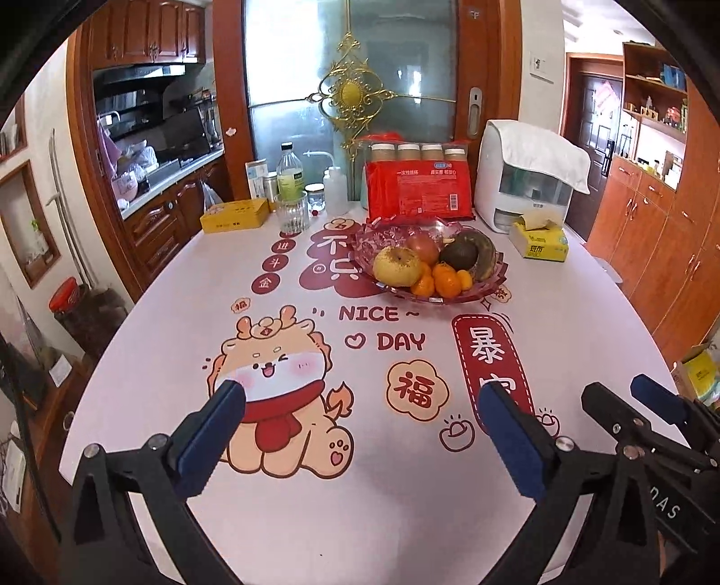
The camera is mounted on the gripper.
Give the depth of pixel (424, 381) relative to the camera. I need it in metres. Just the number. -> 0.341
How far apart, point to point, are pixel (505, 218) and pixel (424, 381) (metres)? Just the number. -> 0.502
Tell me how far into the scene pixel (505, 218) sits, measured from the camera. I need it in metres. Just the number. -> 0.606
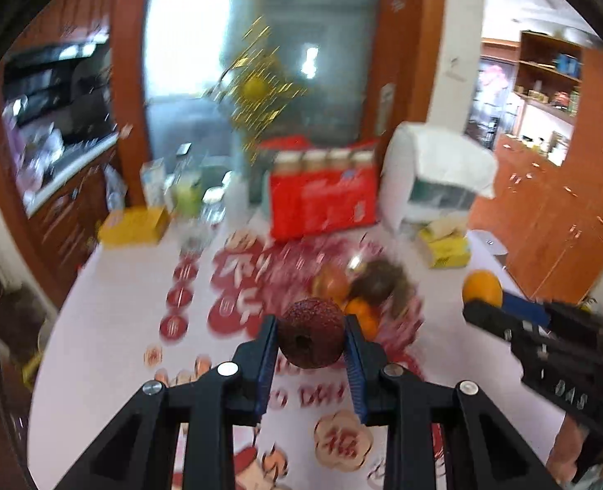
Give the depth of pixel (516, 320) relative to the camera. I need it in metres. Just the number. -> 0.102
How far apart, point to point, are pixel (190, 184) and pixel (476, 219) (metres)? Just the number. -> 2.292
Tell me how far into the scene pixel (190, 184) sits, measured from the camera. I need it in metres. Just the number. -> 0.561
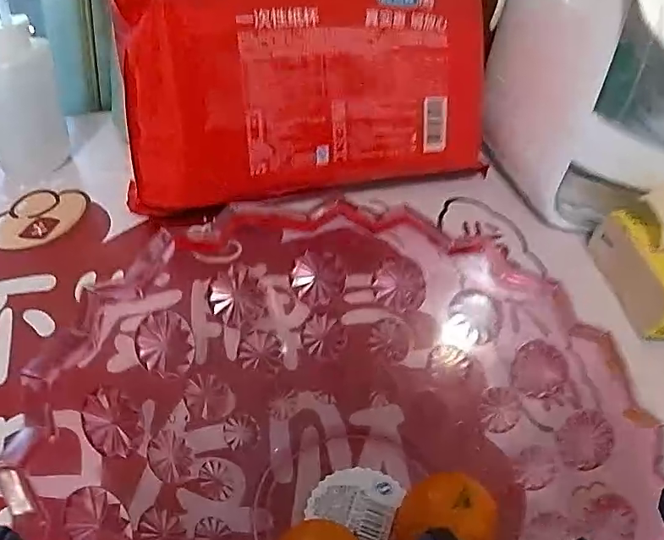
Give the depth of pixel (41, 57) relative to the camera. I need it in metres. Just the number. -> 0.312
How far apart, point to point, are pixel (127, 462) and pixel (2, 57) (metres)? Just the number. -> 0.297
Tell me how far into the scene pixel (443, 346) sits, measured from the camera. I need it in metres. Just the number. -> 0.267
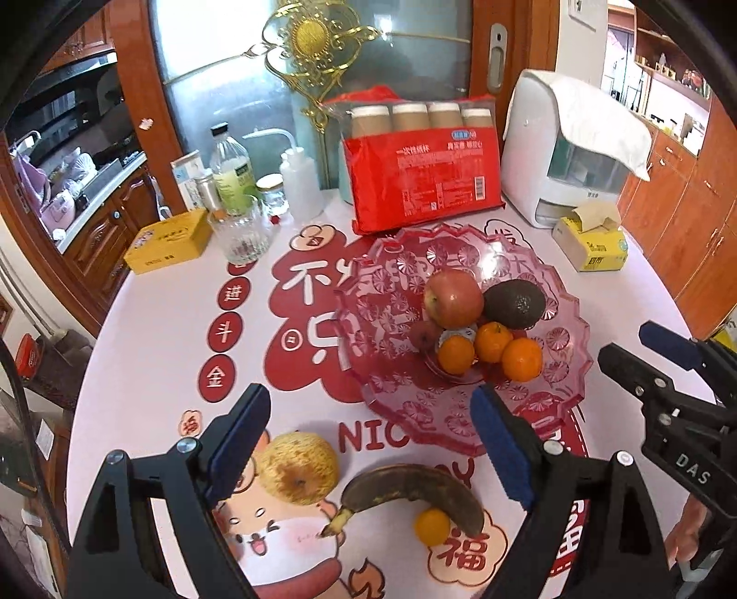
Give the depth of pixel (165, 198) relative to the camera. I need it in metres. Just the number. -> 0.482
How far apart, point to point, are pixel (518, 148) and pixel (576, 217) (metres)? Just the number. -> 0.161
Tell me how far into the scene pixel (281, 474) sits, measured from the camera. I need it in metres. Just the number. -> 0.187
